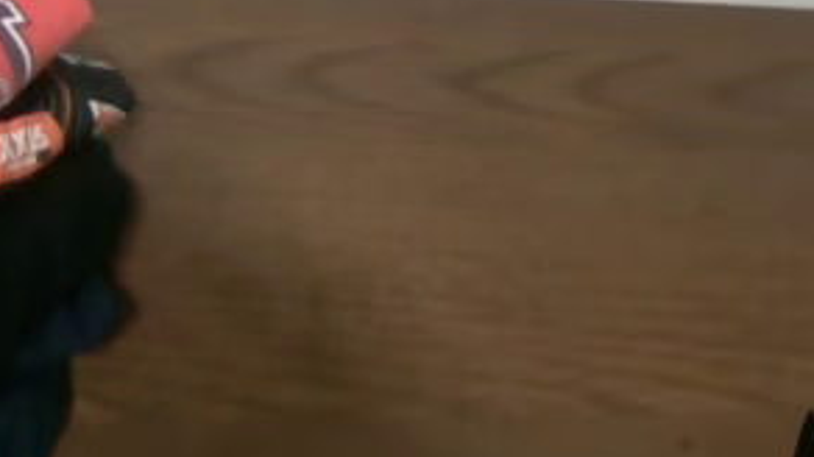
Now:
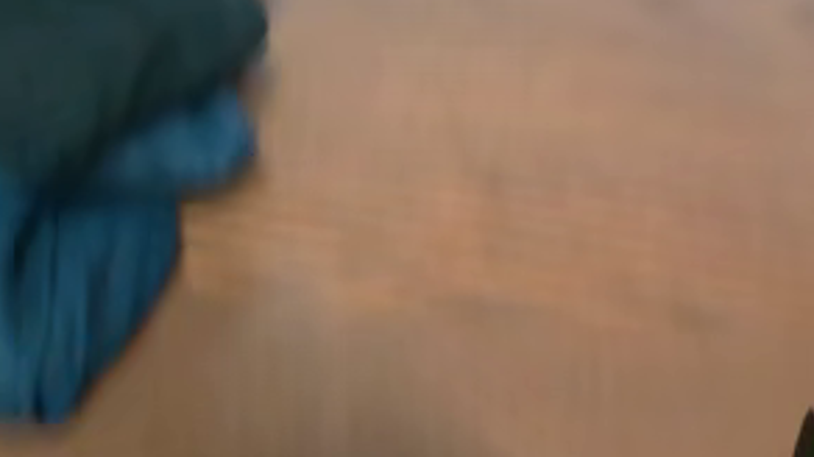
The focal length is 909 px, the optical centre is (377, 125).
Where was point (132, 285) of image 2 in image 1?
[34, 445]
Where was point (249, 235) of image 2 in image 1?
[124, 370]
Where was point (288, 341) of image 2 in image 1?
out of view
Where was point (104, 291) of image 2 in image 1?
out of view
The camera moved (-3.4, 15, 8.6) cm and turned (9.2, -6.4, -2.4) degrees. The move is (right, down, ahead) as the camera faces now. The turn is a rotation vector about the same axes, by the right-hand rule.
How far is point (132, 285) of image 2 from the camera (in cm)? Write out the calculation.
In image 1: (34, 445)
Lens distortion: small
Corrected for the turn = (34, 445) rotated by (-9.2, 6.4, 2.4) degrees = (110, 591)
Shift in y = 591 - 285 = 306 px
Pixels from centre = 591 - 125 = 466 px
Depth = (focal length × move down - pixels from centre × move ahead) / shift = (909 × 15 - 466 × 8.6) / 306 = (13635 - 4007.6) / 306 = 9627.4 / 306 = 31.5 cm
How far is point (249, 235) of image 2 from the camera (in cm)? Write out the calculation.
In image 1: (124, 370)
Lens distortion: small
Corrected for the turn = (124, 370) rotated by (-9.2, 6.4, 2.4) degrees = (206, 517)
Shift in y = 517 - 235 = 282 px
Pixels from centre = 517 - 125 = 392 px
Depth = (focal length × move down - pixels from centre × move ahead) / shift = (909 × 15 - 392 × 8.6) / 282 = (13635 - 3371.2) / 282 = 10263.8 / 282 = 36.4 cm
